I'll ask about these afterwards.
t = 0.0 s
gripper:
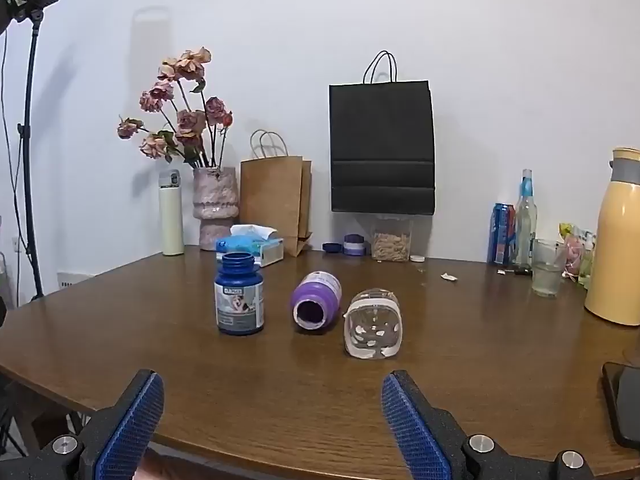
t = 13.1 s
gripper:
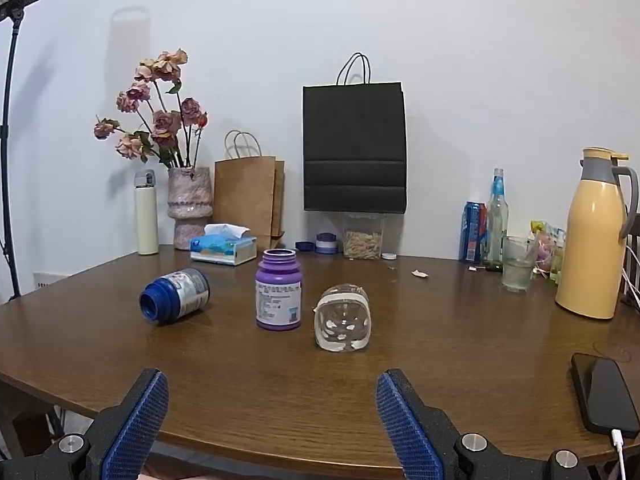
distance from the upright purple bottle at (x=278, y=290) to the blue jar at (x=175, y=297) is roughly one hundred forty-three millimetres
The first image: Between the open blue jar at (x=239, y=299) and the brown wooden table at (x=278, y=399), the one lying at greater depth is the open blue jar.
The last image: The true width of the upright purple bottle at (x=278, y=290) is sixty millimetres.
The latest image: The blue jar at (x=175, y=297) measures sixty-four millimetres across.
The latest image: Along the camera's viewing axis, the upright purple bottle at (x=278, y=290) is four hundred forty-six millimetres out.
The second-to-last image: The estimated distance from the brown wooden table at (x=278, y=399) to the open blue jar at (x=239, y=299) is one hundred fifty-five millimetres.
